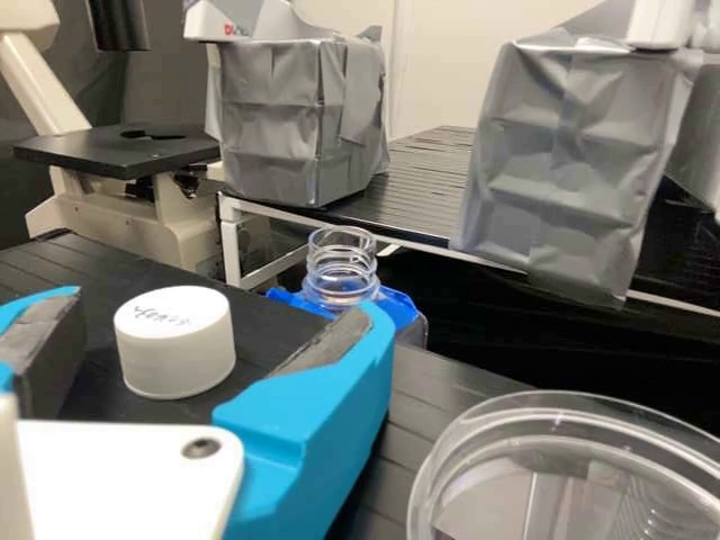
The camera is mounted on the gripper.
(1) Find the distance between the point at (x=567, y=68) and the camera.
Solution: 22.7 cm
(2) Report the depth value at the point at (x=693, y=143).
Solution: 27.5 cm
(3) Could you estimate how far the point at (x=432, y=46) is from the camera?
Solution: 102.6 cm
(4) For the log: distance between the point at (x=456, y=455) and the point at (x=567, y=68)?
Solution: 18.2 cm
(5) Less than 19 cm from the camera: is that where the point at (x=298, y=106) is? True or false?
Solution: false
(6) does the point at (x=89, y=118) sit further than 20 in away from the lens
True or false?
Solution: true
